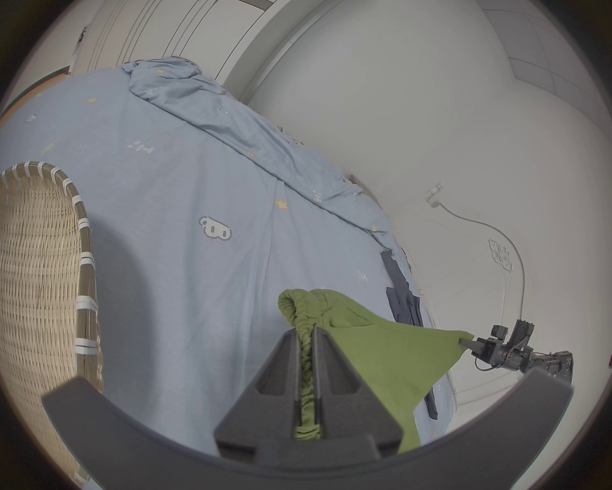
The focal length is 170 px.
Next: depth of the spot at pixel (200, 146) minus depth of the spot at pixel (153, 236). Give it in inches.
5.7
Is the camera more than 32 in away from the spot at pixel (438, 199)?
yes
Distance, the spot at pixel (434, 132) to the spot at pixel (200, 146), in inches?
75.7
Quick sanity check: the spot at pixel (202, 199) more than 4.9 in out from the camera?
yes
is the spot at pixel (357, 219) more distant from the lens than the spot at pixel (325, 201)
yes
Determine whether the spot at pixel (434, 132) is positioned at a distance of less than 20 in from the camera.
no
